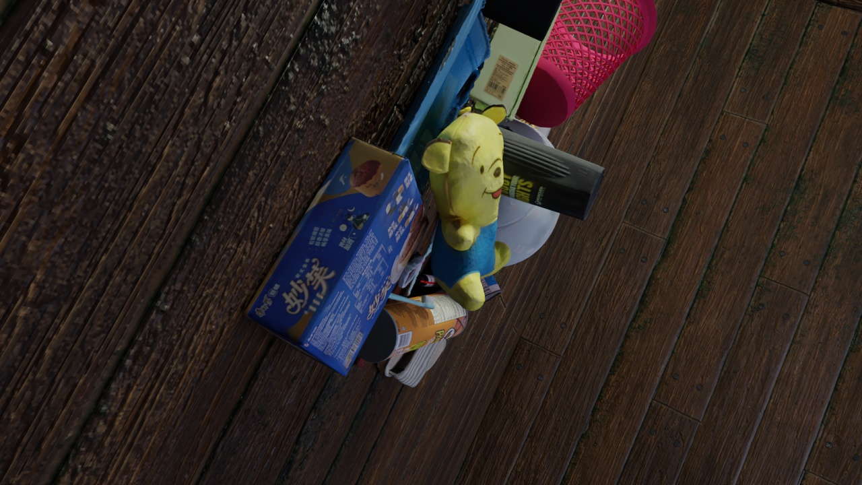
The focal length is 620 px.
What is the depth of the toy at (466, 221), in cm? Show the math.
Opposite edges: (466, 107), (473, 311)
Real size across the line of sight: about 23.9 cm
Size in the image = sqrt((473 - 466)^2 + (311 - 107)^2) = 204 px
Distance from the camera = focal length * real size / size in the image = 620 * 23.9 / 204 = 72.6 cm
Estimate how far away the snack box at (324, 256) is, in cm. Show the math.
Opposite edges: (406, 158), (293, 345)
Real size across the line of sight: about 22.6 cm
Size in the image = sqrt((406 - 293)^2 + (345 - 158)^2) = 218 px
Distance from the camera = focal length * real size / size in the image = 620 * 22.6 / 218 = 64.3 cm
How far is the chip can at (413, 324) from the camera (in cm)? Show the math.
Opposite edges: (359, 351), (467, 314)
Real size across the line of sight: about 16.4 cm
Size in the image = sqrt((467 - 359)^2 + (351 - 314)^2) = 114 px
Distance from the camera = focal length * real size / size in the image = 620 * 16.4 / 114 = 89.2 cm
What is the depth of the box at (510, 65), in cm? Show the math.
Opposite edges: (550, 0), (510, 117)
Real size across the line of sight: about 17.5 cm
Size in the image = sqrt((550 - 510)^2 + (117 - 0)^2) = 124 px
Distance from the camera = focal length * real size / size in the image = 620 * 17.5 / 124 = 87.5 cm
